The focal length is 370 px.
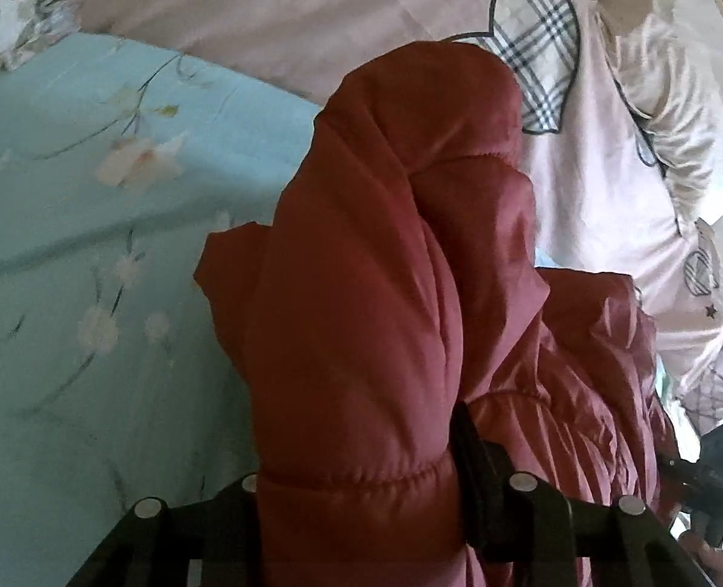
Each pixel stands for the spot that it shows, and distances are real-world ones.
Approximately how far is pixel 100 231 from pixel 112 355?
8.4 cm

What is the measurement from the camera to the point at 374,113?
0.382ft

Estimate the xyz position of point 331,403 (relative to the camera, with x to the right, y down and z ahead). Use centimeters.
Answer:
(-0.7, 2.4, 7.8)

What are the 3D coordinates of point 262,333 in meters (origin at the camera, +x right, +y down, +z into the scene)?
(-0.025, 0.010, 0.092)

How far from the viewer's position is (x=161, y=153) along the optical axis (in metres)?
0.24

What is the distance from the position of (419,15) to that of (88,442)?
15.75 inches

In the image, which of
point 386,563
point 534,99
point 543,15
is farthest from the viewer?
point 534,99

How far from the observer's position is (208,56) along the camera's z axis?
11.37 inches

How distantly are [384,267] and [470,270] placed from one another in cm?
4.1

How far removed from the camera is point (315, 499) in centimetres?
7.1

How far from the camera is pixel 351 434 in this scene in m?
0.07

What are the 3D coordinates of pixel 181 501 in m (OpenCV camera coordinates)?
(-0.094, 0.103, 0.152)

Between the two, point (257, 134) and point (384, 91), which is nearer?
point (384, 91)

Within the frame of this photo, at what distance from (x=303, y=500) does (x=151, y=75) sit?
35.0cm

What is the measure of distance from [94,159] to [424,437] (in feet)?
0.90

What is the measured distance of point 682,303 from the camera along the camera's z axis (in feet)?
2.14

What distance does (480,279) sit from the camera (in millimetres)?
121

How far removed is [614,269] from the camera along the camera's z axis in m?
0.57

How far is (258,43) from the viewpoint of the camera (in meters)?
0.28

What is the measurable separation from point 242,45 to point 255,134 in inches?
4.00

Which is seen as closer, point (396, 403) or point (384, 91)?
point (396, 403)

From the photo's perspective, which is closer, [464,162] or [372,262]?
[372,262]

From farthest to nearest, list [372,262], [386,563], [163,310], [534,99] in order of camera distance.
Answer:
[534,99], [163,310], [372,262], [386,563]
